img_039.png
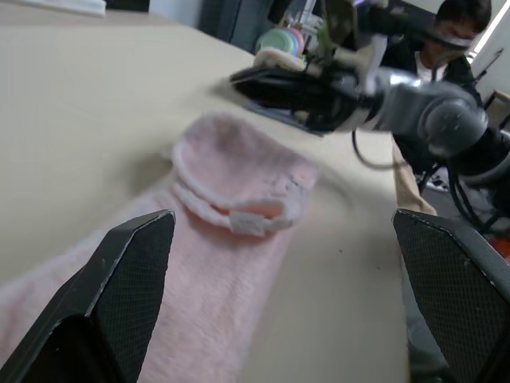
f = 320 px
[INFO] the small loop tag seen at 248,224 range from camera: 22 centimeters
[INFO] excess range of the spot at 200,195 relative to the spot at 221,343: 6 centimeters
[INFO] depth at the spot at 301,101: 29 centimeters
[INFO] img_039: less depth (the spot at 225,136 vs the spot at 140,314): The spot at 140,314
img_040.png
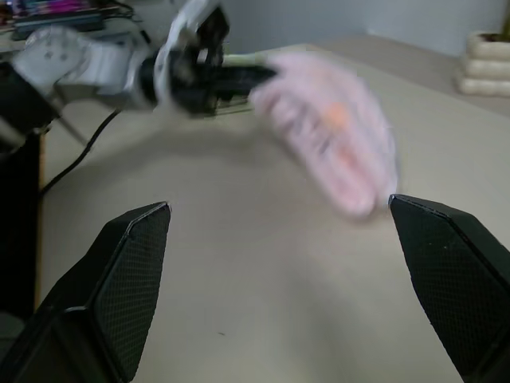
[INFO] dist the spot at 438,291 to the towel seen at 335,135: 22 centimeters
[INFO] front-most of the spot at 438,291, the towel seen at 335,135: The spot at 438,291
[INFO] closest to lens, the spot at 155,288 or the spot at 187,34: The spot at 155,288
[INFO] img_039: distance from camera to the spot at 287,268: 23 centimeters
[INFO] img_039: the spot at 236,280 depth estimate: 21 centimeters
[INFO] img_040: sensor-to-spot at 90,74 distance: 29 centimeters
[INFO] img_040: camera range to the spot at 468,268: 7 centimeters
